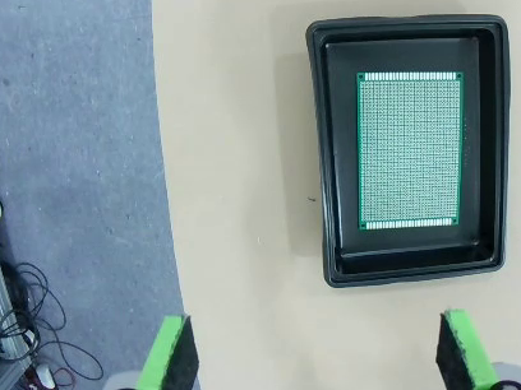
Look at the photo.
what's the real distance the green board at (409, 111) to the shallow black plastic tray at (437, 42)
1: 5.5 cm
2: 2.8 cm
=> 1
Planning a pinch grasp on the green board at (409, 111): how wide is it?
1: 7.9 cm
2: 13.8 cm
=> 1
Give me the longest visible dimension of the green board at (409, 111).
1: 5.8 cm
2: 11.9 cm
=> 2
